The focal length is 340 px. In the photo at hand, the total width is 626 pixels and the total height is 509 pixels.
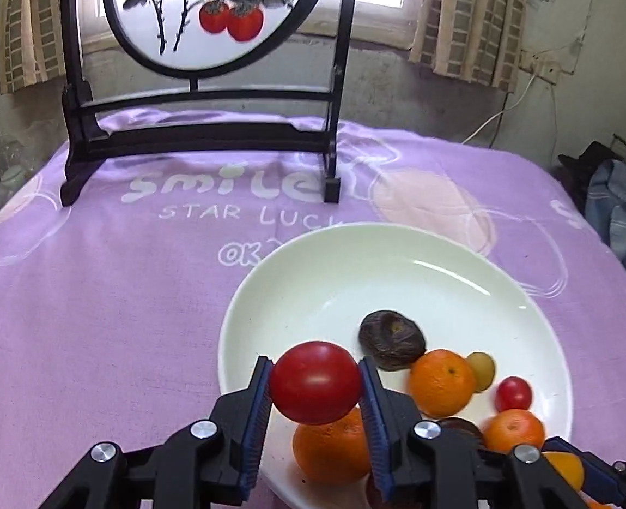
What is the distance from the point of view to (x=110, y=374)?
0.635 feet

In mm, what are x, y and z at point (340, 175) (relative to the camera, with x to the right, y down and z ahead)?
(35, -103, 425)

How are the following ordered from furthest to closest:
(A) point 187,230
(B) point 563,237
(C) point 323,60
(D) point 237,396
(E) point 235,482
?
(C) point 323,60 > (B) point 563,237 > (A) point 187,230 > (D) point 237,396 > (E) point 235,482

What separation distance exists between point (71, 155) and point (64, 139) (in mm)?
838

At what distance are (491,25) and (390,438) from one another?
98.6 cm

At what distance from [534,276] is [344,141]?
33.2cm

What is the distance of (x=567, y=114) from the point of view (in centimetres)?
92.0

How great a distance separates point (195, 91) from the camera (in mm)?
351

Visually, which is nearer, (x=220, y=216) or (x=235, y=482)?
(x=235, y=482)

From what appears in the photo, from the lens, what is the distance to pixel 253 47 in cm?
30.1

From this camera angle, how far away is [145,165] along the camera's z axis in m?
0.408

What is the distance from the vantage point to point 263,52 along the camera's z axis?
0.304 m

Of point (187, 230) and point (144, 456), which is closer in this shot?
point (144, 456)

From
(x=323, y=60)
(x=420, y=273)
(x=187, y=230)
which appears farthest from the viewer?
(x=323, y=60)

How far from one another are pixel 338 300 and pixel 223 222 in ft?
0.468

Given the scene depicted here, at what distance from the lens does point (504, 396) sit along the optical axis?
18.6cm

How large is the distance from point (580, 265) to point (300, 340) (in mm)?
371

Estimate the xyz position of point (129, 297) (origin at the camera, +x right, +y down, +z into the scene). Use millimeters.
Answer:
(-151, 32, 245)

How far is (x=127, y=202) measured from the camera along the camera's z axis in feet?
1.118

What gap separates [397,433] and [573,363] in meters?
0.273

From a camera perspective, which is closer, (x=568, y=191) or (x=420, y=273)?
(x=420, y=273)

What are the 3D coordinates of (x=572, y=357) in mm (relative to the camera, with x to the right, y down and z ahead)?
(244, 90, 234)

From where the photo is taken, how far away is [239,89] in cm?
35.6
